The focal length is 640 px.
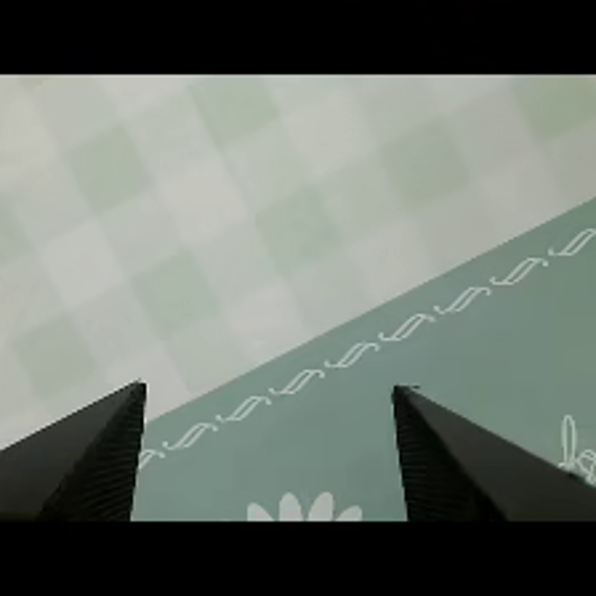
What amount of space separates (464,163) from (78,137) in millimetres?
211

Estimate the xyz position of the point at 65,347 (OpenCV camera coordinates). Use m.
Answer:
(-0.120, 0.022, 0.362)

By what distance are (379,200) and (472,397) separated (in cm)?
12.4

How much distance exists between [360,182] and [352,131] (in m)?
0.027

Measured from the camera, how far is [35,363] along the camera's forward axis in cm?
36.3

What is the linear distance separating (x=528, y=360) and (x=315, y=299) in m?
0.125

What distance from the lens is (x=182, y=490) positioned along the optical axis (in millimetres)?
370

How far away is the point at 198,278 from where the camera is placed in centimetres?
35.7

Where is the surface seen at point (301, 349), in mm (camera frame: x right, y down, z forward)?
(14, 23, 361)

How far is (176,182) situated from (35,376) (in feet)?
0.448

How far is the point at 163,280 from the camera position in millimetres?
357

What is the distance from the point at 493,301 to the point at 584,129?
105 mm

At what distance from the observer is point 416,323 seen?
0.359 m

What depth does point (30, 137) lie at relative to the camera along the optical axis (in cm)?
34.8

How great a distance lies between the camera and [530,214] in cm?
35.2

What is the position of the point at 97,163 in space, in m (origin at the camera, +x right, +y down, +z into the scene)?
(-0.099, -0.079, 0.350)

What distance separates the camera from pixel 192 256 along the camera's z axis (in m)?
0.355

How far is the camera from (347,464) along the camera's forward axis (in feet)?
1.207
